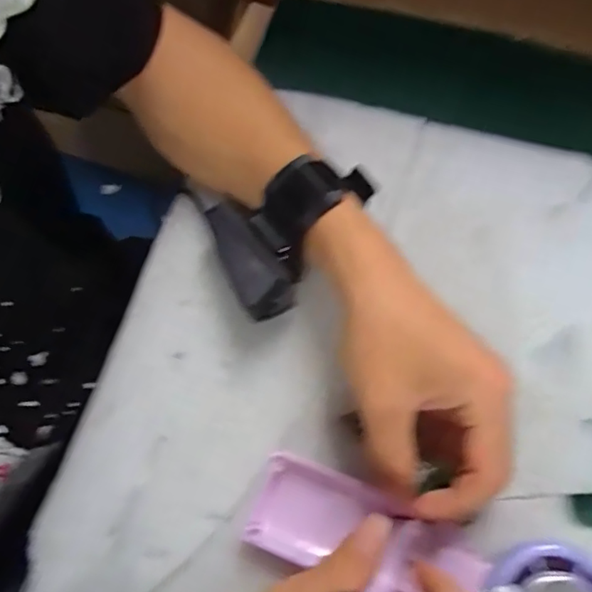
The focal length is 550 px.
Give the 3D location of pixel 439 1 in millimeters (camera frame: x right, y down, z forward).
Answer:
(113, -231, 413)

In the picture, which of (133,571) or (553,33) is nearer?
(133,571)

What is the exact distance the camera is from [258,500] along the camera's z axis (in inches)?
11.34

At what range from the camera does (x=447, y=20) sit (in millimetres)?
411

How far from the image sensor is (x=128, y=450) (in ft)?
0.98

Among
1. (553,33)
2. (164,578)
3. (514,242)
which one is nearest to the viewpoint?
(164,578)

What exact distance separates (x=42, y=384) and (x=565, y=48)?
0.44m

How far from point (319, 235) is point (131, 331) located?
0.413 ft

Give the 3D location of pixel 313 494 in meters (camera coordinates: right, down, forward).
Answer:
(0.009, 0.101, 0.286)

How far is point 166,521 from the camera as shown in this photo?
0.28 meters

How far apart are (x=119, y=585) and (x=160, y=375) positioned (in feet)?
0.34

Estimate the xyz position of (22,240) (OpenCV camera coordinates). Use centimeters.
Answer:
(-15.0, -3.1, 30.4)

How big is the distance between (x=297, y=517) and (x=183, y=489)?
0.06 meters

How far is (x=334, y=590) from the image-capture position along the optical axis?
0.22 metres

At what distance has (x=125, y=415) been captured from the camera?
0.998ft

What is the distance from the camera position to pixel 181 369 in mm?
312

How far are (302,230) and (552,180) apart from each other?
0.589ft

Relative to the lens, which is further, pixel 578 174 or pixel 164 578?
pixel 578 174

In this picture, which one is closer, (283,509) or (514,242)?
(283,509)

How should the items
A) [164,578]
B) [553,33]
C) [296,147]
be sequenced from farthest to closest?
[553,33]
[296,147]
[164,578]

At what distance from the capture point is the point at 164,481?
29.2 centimetres

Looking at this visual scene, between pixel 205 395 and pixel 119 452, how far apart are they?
0.05 meters

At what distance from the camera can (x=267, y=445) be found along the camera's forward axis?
0.30 m
